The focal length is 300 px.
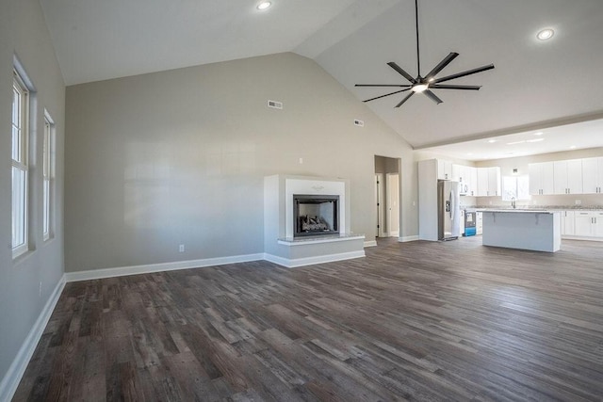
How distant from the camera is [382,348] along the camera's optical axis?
7.73 ft

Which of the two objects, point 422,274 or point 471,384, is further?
point 422,274

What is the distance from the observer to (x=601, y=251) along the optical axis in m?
6.79

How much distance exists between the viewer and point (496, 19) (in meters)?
4.62

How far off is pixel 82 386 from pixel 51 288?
210 centimetres

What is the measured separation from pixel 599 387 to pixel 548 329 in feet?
3.01

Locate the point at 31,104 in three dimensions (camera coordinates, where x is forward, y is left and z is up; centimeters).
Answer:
(279, 247, 89)

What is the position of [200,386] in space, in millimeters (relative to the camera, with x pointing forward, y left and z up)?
(1886, 628, -1151)

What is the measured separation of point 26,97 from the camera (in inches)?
109

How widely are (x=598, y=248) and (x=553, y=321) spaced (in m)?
6.57

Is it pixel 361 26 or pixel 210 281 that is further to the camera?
pixel 361 26

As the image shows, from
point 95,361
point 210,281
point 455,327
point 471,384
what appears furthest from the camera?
point 210,281

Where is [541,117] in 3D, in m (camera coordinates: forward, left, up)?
(6.42, -5.07, 1.77)

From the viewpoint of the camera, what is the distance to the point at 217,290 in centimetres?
402

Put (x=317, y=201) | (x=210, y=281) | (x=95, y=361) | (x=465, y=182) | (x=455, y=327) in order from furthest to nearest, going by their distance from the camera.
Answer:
(x=465, y=182), (x=317, y=201), (x=210, y=281), (x=455, y=327), (x=95, y=361)

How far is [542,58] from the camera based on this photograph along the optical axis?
5.01 meters

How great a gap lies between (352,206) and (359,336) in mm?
5247

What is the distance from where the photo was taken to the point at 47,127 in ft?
12.5

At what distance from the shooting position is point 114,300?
3.59 metres

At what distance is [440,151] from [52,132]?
955cm

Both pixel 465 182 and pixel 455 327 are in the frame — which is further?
pixel 465 182

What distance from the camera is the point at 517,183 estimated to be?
10.6 metres

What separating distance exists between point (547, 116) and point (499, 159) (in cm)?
519
